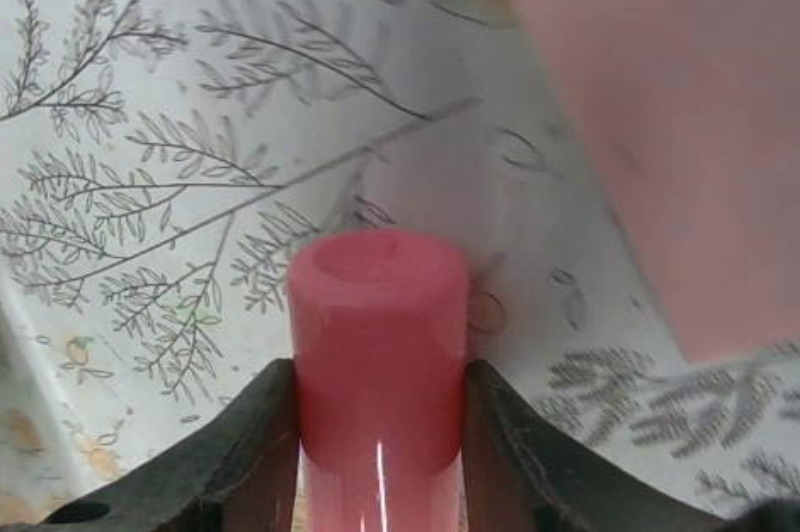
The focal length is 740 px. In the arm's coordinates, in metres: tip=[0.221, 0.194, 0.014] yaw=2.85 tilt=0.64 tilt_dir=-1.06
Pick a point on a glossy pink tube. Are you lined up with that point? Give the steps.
Glossy pink tube: pixel (377, 434)
Spot straight below the gripper: (382, 377)
Offset right in the image ≈ 0.009 m
Offset up in the image ≈ 0.001 m
Image right, in the arm's axes = (cos(yaw), sin(yaw)) = (cos(2.85), sin(2.85)) = (-0.958, 0.287)
Image up, in the arm's axes = (-sin(yaw), cos(yaw)) = (-0.287, -0.958)
Move = offset right * image right + offset up * image up = 0.009 * (-0.958, 0.287) + 0.001 * (-0.287, -0.958) = (-0.009, 0.002) m
Target = tip + move = (0.221, 0.194) + (-0.009, 0.002) = (0.212, 0.196) m
Length of the move = sqrt((-0.009)^2 + 0.002^2) = 0.009 m
Lined up (within 0.02 m)? 0.009 < 0.02, so yes
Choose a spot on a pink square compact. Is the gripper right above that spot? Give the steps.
Pink square compact: pixel (766, 109)
Spot straight below the gripper: (382, 377)
Offset right in the image ≈ 0.059 m
Offset up in the image ≈ 0.060 m
Image right, in the arm's axes = (cos(yaw), sin(yaw)) = (cos(2.85), sin(2.85)) = (-0.958, 0.287)
Image up, in the arm's axes = (-sin(yaw), cos(yaw)) = (-0.287, -0.958)
Move = offset right * image right + offset up * image up = 0.059 * (-0.958, 0.287) + 0.060 * (-0.287, -0.958) = (-0.074, -0.041) m
Target = tip + move = (0.221, 0.194) + (-0.074, -0.041) = (0.147, 0.153) m
Length of the move = sqrt((-0.074)^2 + (-0.041)^2) = 0.085 m
Lined up (within 0.02 m)? 0.085 >= 0.02, so no
